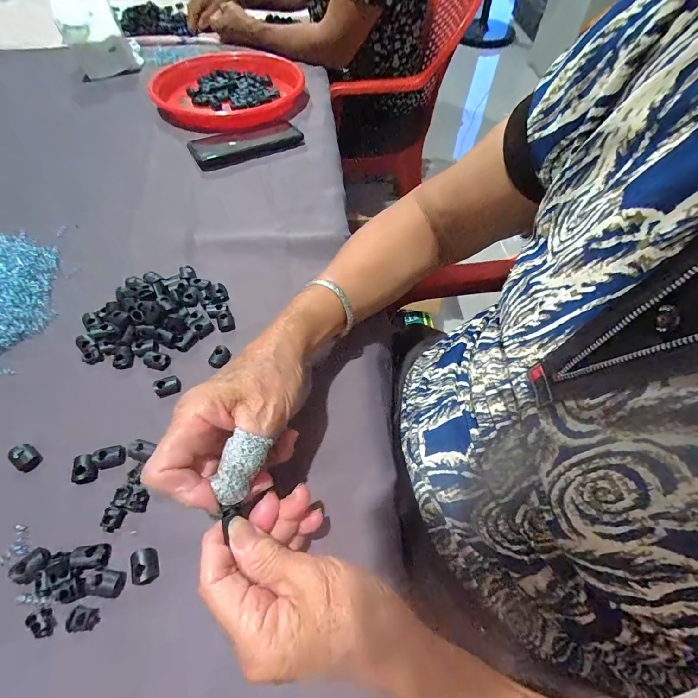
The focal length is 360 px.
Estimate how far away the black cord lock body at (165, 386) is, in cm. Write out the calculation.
Edge pixels: (154, 391), (181, 383)
Real size ≈ 2.5 cm
Size in pixels = √((181 - 154)² + (391 - 383)²) = 28 px
Distance from the camera = focal length · real size / size in pixels = 360 · 2.5 / 28 = 32.1 cm
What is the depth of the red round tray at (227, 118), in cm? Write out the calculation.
Edge pixels: (147, 91), (306, 91)
Real size ≈ 26.8 cm
Size in pixels = 306 - 147 = 159 px
Distance from the camera = focal length · real size / size in pixels = 360 · 26.8 / 159 = 60.7 cm
